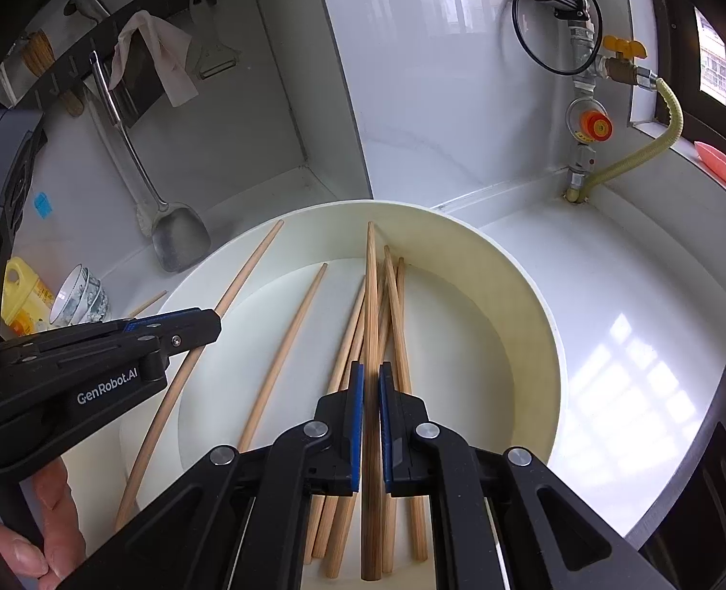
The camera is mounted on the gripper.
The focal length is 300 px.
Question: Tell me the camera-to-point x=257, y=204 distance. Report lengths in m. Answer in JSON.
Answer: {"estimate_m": 0.464}

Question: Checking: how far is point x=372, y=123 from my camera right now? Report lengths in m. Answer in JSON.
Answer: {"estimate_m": 0.209}

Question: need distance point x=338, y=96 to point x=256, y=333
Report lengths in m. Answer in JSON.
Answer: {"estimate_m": 0.215}

